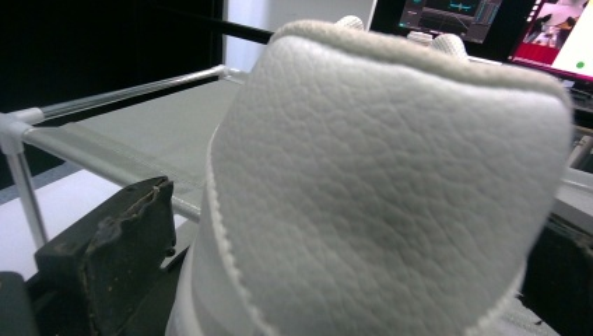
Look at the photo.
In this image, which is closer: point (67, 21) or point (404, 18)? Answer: Point (67, 21)
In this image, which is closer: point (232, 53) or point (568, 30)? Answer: Point (568, 30)
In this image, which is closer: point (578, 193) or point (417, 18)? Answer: Point (578, 193)
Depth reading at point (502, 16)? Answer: 1.26m
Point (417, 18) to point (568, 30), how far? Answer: 0.56m
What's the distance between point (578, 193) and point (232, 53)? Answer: 1.57m
